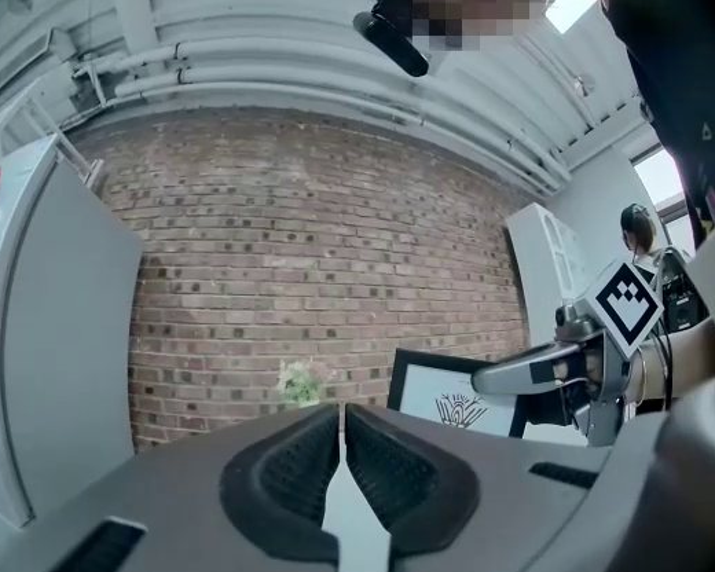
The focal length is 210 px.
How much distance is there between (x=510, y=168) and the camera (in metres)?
1.70

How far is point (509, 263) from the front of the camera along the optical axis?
55.74 inches

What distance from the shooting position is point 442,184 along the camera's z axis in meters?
1.38

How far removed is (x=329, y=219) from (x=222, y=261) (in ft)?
1.74

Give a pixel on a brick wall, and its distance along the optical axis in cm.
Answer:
(315, 244), 93.2 cm

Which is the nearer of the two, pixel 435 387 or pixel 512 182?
pixel 435 387

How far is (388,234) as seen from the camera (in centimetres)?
108.4

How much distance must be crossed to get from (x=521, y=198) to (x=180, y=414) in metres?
3.13

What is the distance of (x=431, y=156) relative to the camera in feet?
4.79

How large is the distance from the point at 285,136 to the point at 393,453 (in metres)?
1.46

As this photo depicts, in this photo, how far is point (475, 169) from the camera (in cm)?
164.8

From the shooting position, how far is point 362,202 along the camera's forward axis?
3.569 ft

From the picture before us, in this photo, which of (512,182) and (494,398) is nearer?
(494,398)

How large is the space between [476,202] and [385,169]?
0.79m

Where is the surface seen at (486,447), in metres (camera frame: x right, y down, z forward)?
(0.043, 0.051, 0.051)

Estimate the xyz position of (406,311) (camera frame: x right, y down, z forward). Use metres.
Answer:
(0.237, 0.122, 0.992)

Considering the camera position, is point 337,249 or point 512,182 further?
point 512,182

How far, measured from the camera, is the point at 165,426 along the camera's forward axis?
517 millimetres
